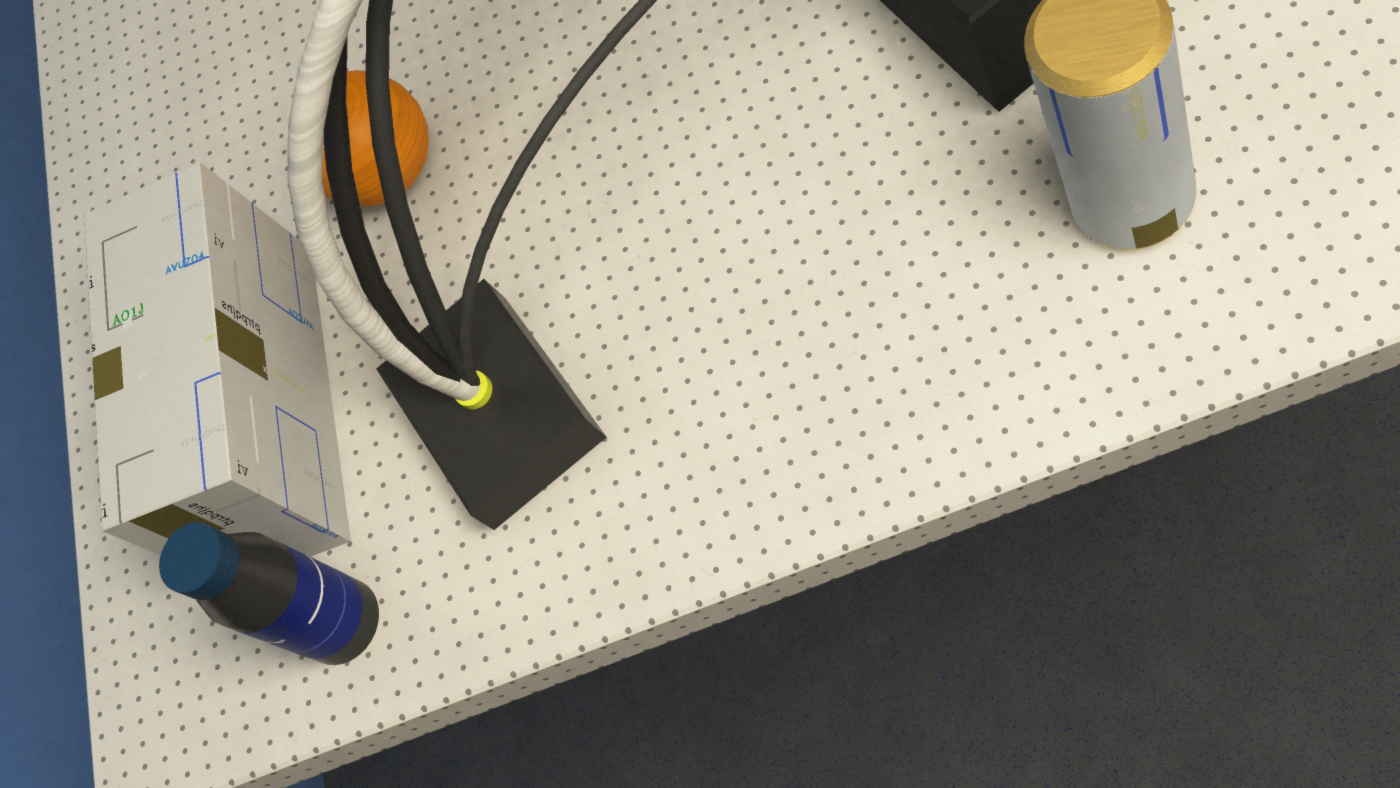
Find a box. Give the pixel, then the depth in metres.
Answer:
[209,370], 0.699 metres

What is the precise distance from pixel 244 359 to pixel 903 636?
873mm

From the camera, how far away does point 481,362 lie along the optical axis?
735 millimetres

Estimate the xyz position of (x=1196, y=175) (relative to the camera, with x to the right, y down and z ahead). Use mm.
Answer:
(215, -95, 674)

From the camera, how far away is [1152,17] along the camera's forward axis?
557mm

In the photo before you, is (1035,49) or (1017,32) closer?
(1035,49)

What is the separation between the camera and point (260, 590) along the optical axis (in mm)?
659

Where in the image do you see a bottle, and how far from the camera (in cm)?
(271,592), 66.3 cm

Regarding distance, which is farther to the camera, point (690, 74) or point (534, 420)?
point (690, 74)

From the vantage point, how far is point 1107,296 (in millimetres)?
668

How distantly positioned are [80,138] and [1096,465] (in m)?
0.629

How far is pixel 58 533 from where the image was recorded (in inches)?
53.68

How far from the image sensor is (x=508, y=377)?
0.727m

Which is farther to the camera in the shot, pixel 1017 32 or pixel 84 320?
pixel 84 320

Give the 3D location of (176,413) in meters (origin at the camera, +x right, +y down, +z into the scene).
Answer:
(-0.234, 0.009, 0.696)

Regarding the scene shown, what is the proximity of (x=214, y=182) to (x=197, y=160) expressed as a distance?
145mm

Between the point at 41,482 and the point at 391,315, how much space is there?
828 mm

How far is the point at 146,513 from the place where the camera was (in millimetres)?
683

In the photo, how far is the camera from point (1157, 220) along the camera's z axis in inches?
25.46
